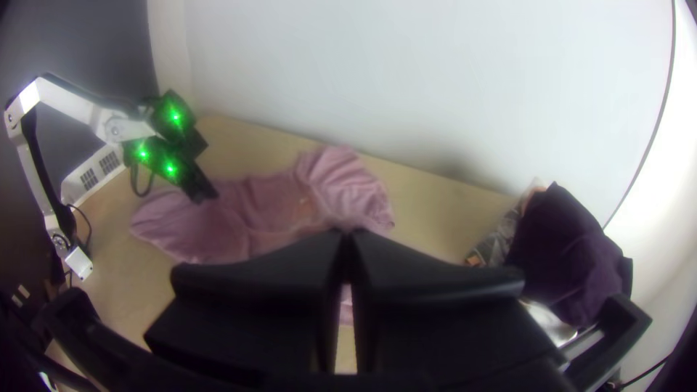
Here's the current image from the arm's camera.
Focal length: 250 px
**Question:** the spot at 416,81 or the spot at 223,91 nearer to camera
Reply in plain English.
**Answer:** The spot at 416,81.

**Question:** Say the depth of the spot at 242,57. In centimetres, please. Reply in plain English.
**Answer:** Somewhere near 81.3 centimeters.

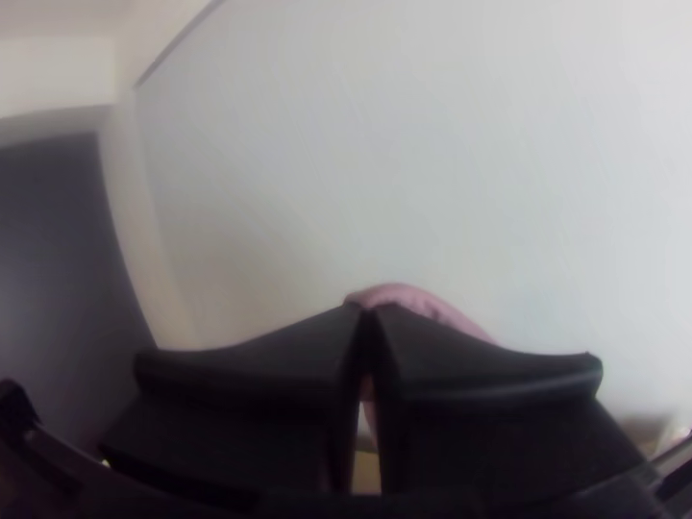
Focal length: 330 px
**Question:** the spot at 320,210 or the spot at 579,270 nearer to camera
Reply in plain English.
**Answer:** The spot at 579,270.

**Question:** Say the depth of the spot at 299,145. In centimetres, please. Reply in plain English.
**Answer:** Somewhere near 66.9 centimeters.

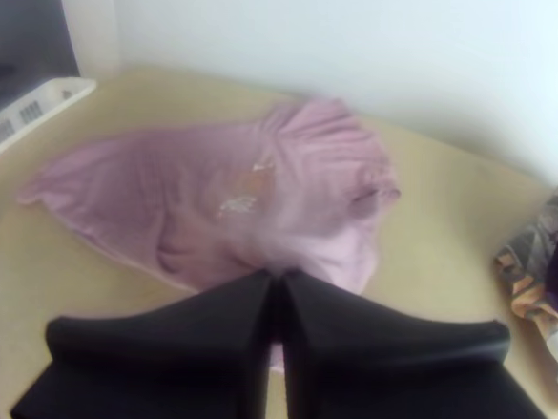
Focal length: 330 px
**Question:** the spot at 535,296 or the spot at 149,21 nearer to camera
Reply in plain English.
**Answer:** The spot at 535,296.

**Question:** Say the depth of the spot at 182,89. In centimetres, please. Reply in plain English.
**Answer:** Somewhere near 69.3 centimeters.

